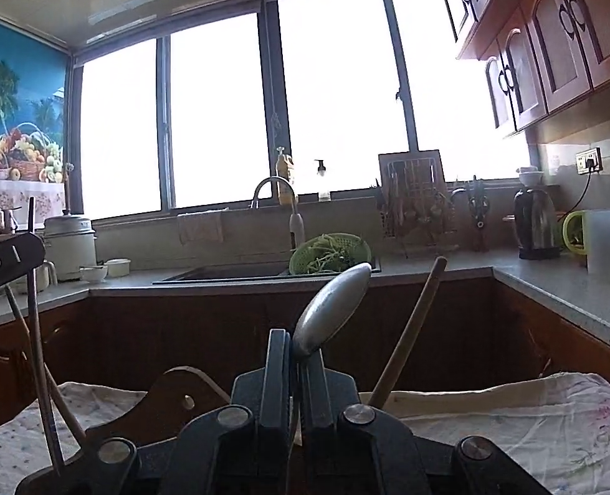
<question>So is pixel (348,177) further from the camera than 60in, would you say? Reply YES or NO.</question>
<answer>YES.</answer>
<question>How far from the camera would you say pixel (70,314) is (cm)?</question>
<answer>120.5cm.</answer>
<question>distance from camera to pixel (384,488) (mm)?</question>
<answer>59mm.</answer>
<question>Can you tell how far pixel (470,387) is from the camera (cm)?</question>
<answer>110.4cm.</answer>
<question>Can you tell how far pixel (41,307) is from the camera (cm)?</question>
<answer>106.0cm.</answer>
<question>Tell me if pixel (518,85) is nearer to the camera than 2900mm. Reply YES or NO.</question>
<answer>YES.</answer>
